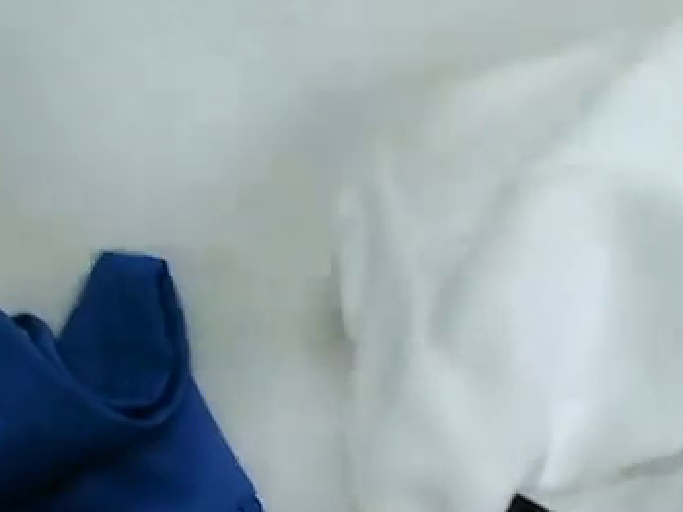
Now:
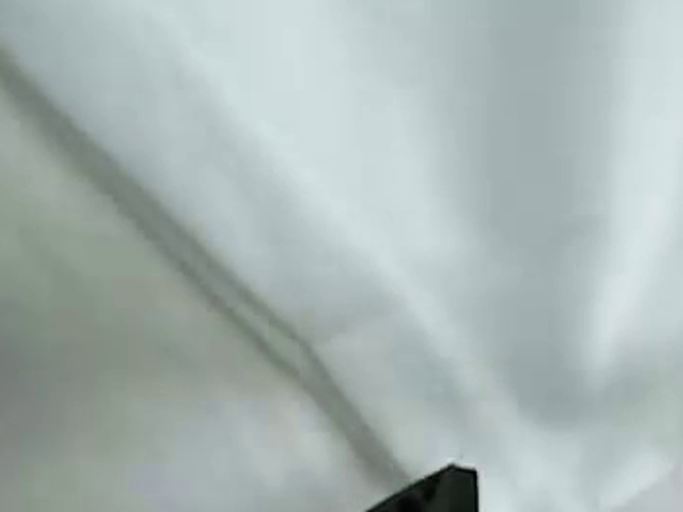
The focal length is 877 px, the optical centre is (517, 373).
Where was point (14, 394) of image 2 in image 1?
out of view
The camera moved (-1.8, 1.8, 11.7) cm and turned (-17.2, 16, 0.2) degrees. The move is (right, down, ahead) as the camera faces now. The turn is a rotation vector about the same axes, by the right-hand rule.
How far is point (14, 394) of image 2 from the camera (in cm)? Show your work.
In image 1: out of view, so can't triangulate
Estimated depth ~ 14.5 cm
